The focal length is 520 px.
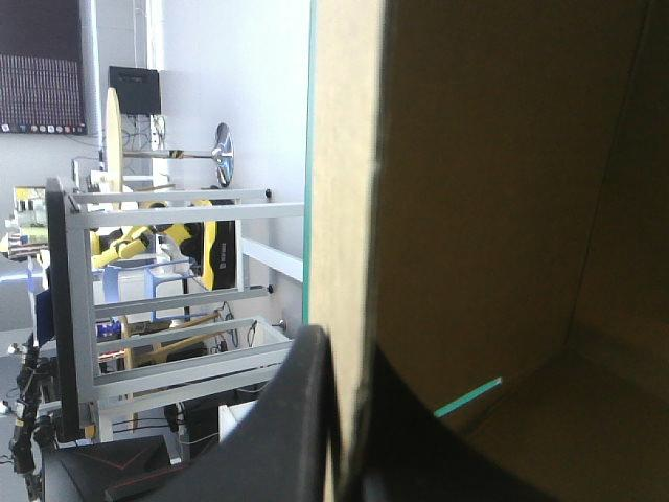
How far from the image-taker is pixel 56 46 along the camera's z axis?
17.446 ft

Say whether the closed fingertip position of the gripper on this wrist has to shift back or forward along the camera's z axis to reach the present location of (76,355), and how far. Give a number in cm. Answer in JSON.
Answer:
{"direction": "forward", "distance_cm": 179.5}

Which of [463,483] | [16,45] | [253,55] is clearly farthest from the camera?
[16,45]

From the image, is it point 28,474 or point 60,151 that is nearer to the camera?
point 28,474

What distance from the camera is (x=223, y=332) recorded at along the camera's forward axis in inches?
134.50

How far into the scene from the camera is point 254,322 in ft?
10.593

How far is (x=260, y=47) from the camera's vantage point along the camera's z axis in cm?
318.6

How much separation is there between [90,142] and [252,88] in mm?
3044

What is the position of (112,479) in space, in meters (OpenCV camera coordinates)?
(-0.745, 0.870, 1.785)

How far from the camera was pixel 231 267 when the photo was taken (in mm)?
3584

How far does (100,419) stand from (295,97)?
71.13 inches

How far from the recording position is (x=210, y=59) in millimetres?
3986

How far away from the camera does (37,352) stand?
96.31 inches

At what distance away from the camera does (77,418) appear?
1.916 meters

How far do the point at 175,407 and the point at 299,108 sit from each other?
166.8 cm

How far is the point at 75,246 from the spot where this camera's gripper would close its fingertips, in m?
1.989

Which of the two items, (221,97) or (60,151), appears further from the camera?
(60,151)

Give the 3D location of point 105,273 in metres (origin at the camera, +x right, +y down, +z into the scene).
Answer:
(-1.988, 0.427, 4.586)

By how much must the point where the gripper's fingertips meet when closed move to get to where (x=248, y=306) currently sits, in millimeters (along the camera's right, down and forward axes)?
(-556, 519, 3354)

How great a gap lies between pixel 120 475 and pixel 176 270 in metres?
2.922

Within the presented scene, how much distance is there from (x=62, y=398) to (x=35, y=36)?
463.3 centimetres

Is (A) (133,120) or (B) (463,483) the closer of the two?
(B) (463,483)

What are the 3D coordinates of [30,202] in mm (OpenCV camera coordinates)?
(-1645, -125, 2866)

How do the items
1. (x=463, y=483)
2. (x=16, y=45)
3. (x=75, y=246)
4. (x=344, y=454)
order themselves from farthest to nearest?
(x=16, y=45) → (x=75, y=246) → (x=344, y=454) → (x=463, y=483)

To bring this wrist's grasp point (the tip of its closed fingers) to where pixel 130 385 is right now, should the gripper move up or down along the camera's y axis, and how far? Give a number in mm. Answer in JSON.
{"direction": "down", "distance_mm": 624}

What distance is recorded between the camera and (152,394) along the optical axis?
2.303 meters
